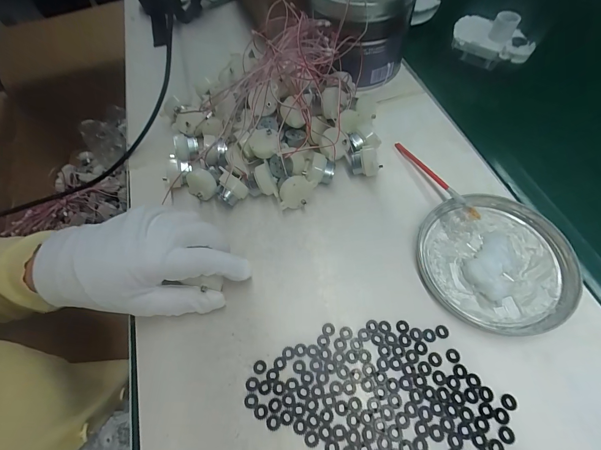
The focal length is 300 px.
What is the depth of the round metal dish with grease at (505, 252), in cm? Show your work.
Endpoints: (416, 262), (578, 262)
Physical size ≈ 14.7 cm
Size in pixels = 578 - 416 = 162 px
Distance from the camera = focal length * physical size / size in pixels = 300 * 14.7 / 162 = 27.2 cm
